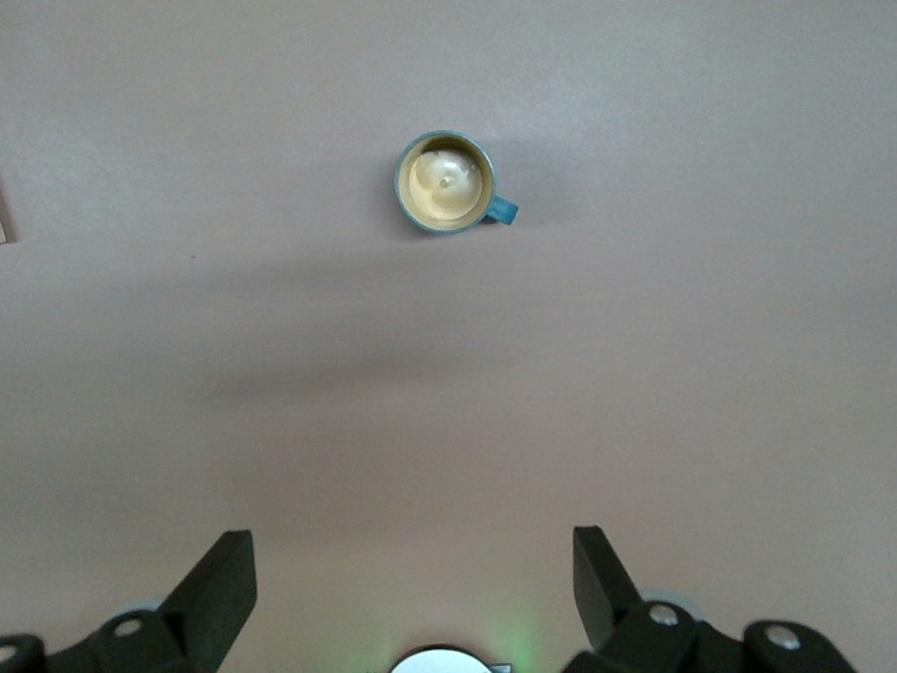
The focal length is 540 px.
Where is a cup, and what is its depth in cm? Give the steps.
Pixel: (446, 195)
Endpoints: (419, 136), (470, 226)
Size in pixels = √((470 − 419)² + (226 − 136)²) = 103 px
Actual size ≈ 9.4 cm
Distance from the camera = focal length × actual size ÷ size in pixels = 540 × 9.4 ÷ 103 = 49.3 cm
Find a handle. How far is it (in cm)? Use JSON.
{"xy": [502, 211], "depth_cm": 50.6}
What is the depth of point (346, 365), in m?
0.583
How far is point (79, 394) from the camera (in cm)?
59.5
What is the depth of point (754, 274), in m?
0.551
